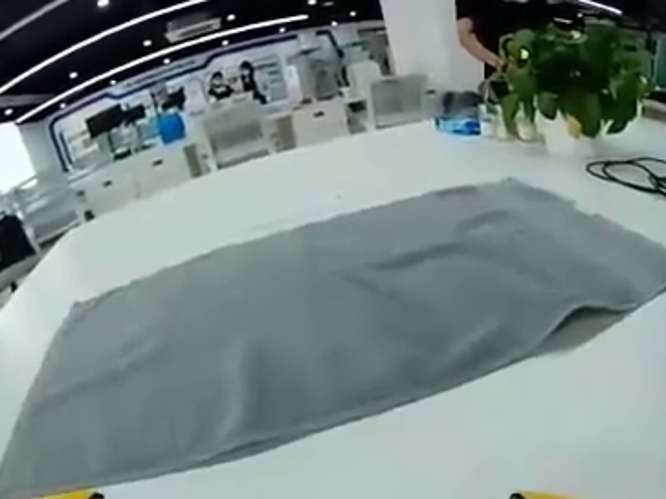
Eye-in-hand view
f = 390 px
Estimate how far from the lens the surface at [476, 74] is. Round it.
277cm
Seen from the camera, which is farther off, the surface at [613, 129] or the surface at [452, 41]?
The surface at [452, 41]
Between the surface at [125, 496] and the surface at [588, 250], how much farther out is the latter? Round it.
17cm
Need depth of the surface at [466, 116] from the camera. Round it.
96cm
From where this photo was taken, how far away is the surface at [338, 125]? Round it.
283cm
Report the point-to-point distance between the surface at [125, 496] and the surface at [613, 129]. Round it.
98cm
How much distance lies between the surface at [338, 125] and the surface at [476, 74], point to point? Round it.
120cm
